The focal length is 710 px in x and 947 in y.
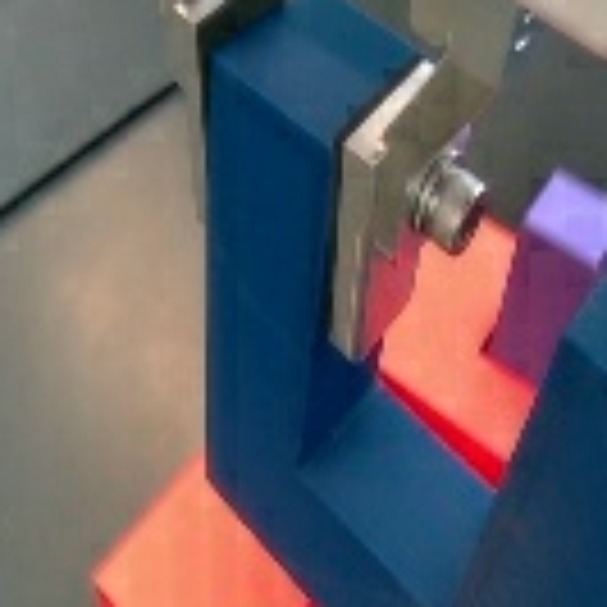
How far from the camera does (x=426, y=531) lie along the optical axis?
15.8 centimetres

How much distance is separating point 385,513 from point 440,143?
0.069 metres

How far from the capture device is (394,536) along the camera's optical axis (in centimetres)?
15.7

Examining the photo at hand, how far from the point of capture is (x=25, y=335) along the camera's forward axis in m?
0.381

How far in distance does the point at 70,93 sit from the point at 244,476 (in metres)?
0.353

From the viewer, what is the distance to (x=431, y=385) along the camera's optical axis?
30.4 centimetres

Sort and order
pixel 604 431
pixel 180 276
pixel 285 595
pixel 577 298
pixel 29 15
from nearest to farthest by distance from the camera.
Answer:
pixel 604 431 → pixel 285 595 → pixel 577 298 → pixel 180 276 → pixel 29 15

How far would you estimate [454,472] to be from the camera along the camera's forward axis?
16.8 centimetres

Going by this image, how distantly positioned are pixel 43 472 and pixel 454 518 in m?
0.235

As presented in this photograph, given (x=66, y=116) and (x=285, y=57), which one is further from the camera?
(x=66, y=116)

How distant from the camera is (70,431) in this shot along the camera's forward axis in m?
0.346

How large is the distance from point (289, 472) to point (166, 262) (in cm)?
27.1

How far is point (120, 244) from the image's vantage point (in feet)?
1.402

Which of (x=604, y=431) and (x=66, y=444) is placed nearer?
(x=604, y=431)

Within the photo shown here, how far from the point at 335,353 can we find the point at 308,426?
1.4cm

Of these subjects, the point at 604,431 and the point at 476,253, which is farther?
the point at 476,253

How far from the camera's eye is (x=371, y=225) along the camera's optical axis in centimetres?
11.9

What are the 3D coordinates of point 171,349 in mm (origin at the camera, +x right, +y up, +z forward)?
(-71, -19, 381)

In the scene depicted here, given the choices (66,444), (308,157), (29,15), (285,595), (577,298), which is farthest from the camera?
(29,15)

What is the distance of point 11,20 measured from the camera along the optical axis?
455mm

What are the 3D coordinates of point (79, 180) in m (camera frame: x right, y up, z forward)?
(-0.145, 0.060, 0.460)

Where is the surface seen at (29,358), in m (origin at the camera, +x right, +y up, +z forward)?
(-0.146, -0.022, 0.372)

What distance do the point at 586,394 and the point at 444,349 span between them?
21.6 centimetres
